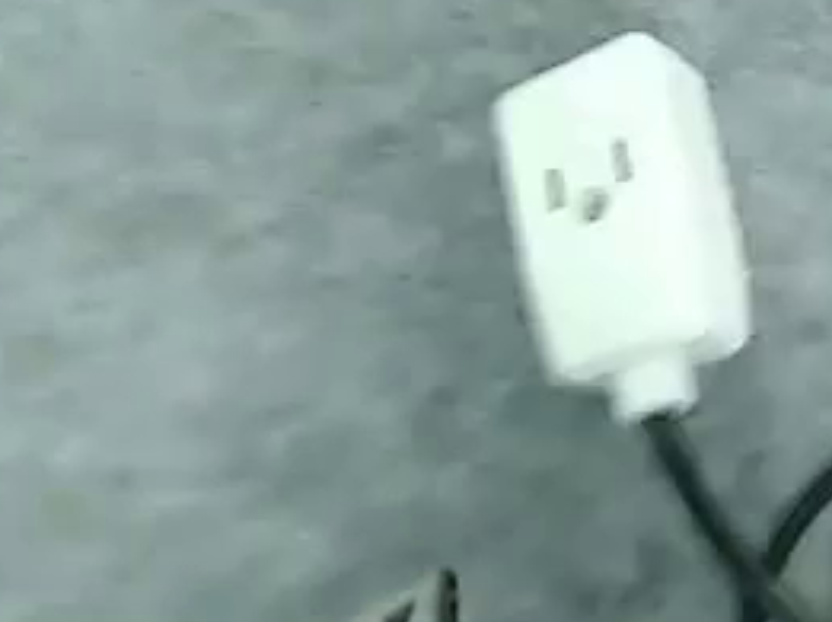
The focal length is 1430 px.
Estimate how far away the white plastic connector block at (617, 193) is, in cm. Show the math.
Actual size ≈ 5.6 cm
Edge pixels: (589, 51), (660, 408)
Size in the image = √((660 − 589)² + (408 − 51)²) = 364 px
Depth = focal length × actual size ÷ size in the image = 1430 × 5.6 ÷ 364 = 22.0 cm
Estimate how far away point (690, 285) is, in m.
0.20
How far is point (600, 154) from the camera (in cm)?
21.5
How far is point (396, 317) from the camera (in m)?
0.22
